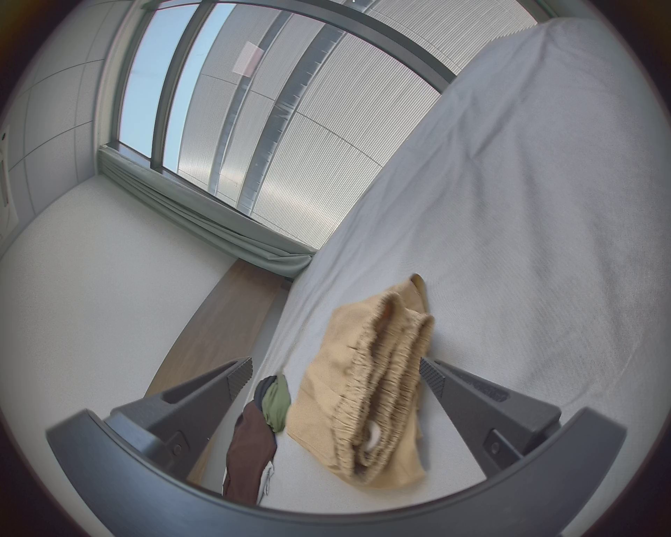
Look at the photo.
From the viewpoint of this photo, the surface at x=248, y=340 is 96.4 centimetres away.
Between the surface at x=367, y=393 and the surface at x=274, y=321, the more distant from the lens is the surface at x=274, y=321.
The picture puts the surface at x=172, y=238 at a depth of 110.3 centimetres.
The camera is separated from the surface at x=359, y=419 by 11.5 centimetres.
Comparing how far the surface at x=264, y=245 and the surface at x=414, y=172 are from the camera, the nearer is the surface at x=414, y=172.
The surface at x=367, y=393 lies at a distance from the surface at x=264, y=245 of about 121.9 centimetres.
